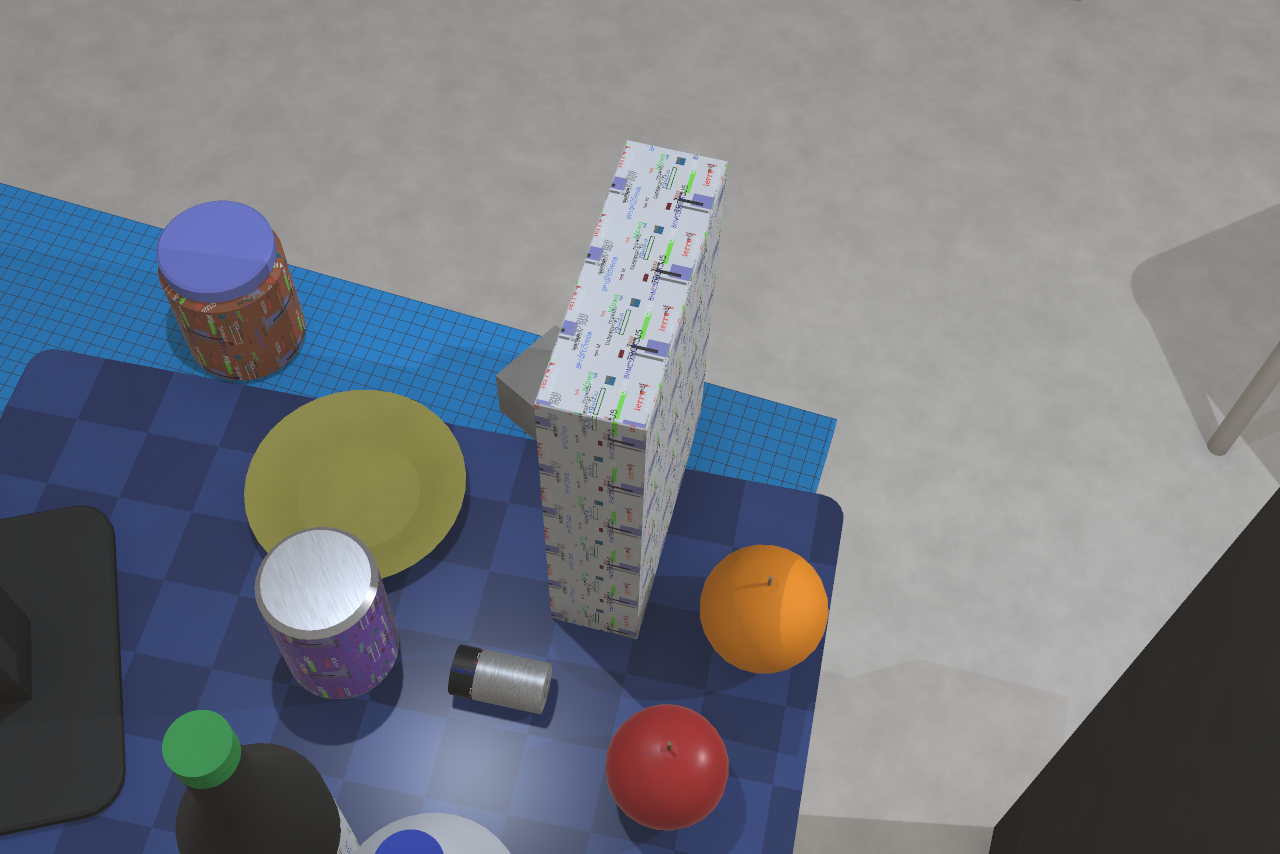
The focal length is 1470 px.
Seen from the camera, the jar at (230,290) lies at a depth of 38.9 inches.
Seen from the camera, the can at (328,612) lies at a depth of 34.3 inches.
The image puts pixel (643,516) at a depth of 32.7 inches.
From the lens, the plate at (359,476) is about 40.8 inches away.
